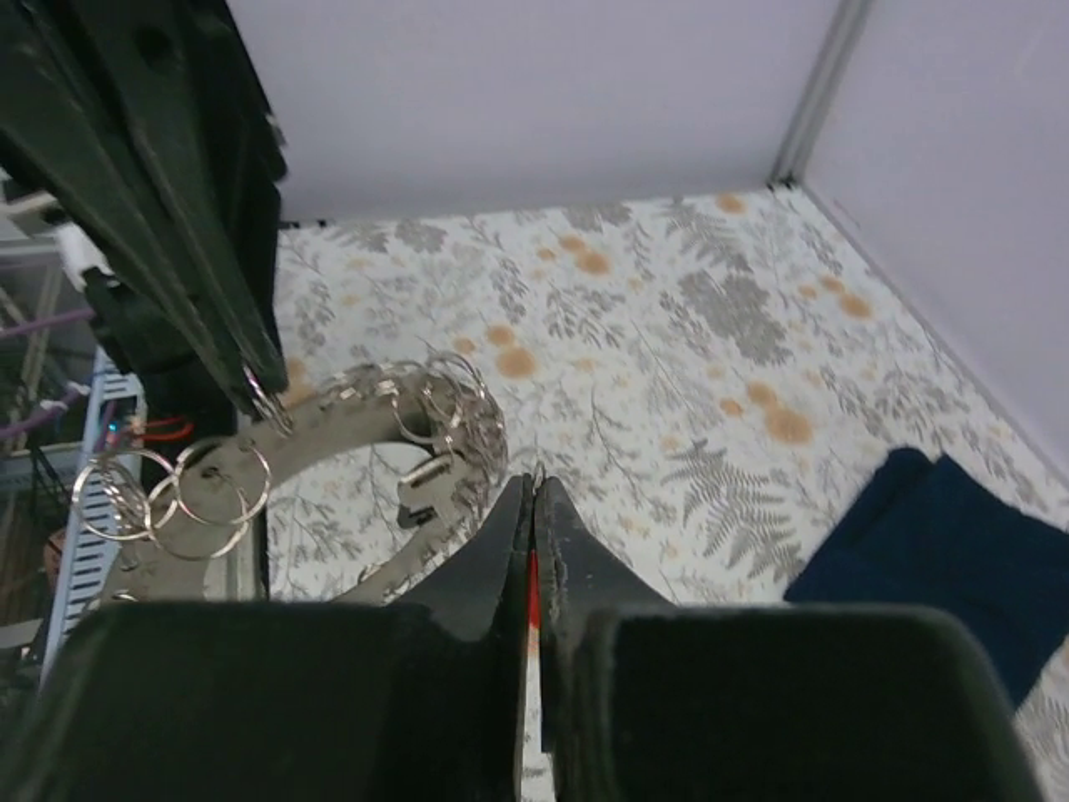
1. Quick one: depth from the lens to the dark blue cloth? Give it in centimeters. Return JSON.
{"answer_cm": 52.1}
